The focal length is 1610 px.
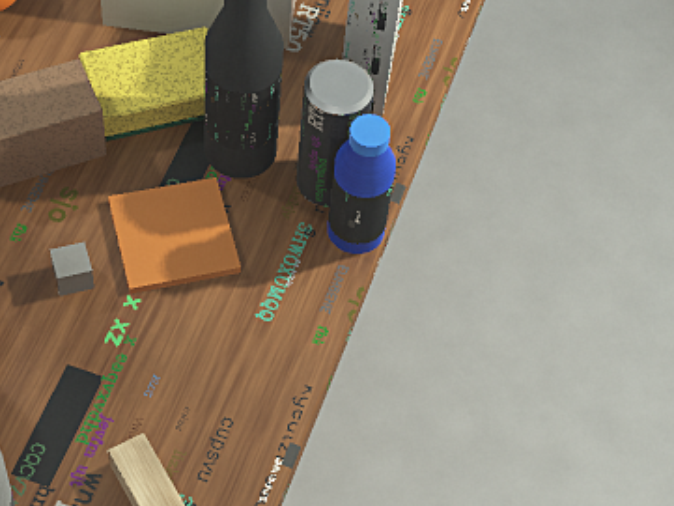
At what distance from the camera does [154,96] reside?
1.326 meters

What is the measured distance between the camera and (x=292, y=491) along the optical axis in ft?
6.893

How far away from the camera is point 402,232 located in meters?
2.325

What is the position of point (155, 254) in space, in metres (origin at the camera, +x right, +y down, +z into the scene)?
(-0.142, 0.001, 1.276)

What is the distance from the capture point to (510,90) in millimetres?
2477

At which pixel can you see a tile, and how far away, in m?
[174,236], 1.286 m

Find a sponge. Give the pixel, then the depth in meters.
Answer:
[148,83], 1.333 meters

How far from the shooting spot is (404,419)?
7.108 ft

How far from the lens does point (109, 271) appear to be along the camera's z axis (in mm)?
1274

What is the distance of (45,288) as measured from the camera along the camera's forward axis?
1263 mm

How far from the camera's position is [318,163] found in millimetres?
1268

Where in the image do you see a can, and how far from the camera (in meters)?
[329, 122], 1.219 meters
